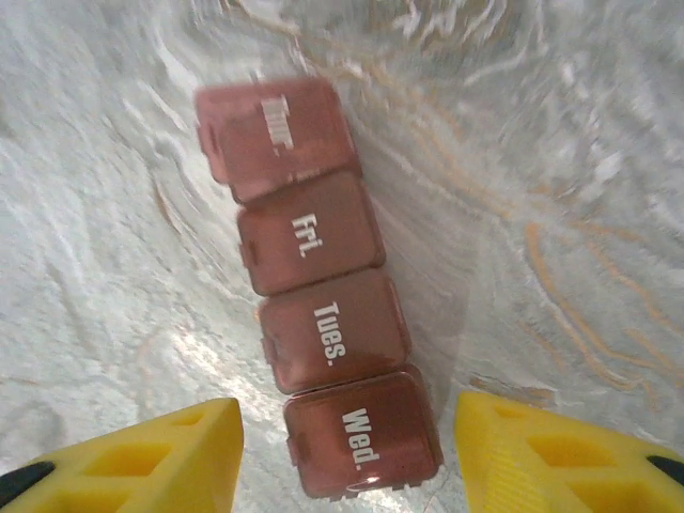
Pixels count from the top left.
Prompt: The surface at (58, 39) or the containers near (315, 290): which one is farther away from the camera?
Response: The surface at (58, 39).

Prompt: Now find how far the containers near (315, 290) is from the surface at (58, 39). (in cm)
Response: Around 16.6 cm.

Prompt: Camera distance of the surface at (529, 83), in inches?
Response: Around 5.0 in.

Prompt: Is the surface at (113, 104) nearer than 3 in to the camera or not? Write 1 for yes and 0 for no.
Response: 0

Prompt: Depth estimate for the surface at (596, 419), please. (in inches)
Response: Around 4.6 in.

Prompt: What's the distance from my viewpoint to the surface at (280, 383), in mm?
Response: Around 117 mm.

